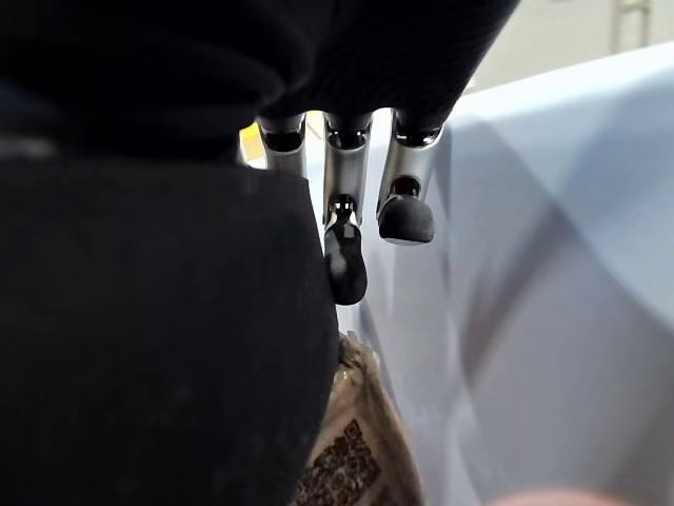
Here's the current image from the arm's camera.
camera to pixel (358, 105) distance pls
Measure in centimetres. Around 8.6 cm
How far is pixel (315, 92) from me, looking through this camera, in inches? Around 3.2 in
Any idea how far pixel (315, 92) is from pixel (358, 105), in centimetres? Around 1.2 cm
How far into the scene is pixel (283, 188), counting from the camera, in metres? Around 0.085 m
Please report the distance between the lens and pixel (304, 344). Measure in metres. Around 0.085 m
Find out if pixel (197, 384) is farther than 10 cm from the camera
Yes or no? No
